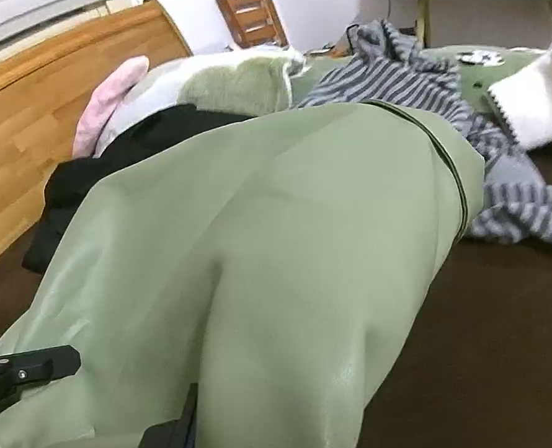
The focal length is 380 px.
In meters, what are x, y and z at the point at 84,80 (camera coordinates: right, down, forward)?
(-0.582, -0.482, 1.047)

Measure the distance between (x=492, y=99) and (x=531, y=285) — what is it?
35.3 centimetres

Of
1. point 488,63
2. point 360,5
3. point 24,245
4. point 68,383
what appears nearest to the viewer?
point 68,383

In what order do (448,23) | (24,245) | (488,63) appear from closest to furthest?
(488,63), (24,245), (448,23)

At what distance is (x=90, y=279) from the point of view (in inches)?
8.32

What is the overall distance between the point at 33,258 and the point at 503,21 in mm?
2146

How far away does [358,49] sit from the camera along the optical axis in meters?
0.672

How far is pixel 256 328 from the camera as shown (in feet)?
0.314

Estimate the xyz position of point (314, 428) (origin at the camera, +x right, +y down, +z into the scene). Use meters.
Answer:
(0.009, 0.044, 0.074)

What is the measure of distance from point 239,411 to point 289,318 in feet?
0.090

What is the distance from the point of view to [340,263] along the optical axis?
4.38 inches

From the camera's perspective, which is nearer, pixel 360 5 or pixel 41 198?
pixel 41 198

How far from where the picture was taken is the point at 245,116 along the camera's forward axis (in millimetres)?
670

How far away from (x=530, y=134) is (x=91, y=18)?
137.2cm

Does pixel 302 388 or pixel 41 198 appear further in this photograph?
pixel 41 198

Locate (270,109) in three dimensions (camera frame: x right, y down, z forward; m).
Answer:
(-0.008, -0.210, 0.680)

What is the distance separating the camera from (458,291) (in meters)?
0.363

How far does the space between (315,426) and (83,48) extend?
1309 millimetres

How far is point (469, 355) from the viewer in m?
0.297

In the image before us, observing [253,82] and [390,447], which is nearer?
[390,447]

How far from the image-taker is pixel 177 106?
725 mm

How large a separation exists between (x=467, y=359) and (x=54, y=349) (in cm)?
32.3

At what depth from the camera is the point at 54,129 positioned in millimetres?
964
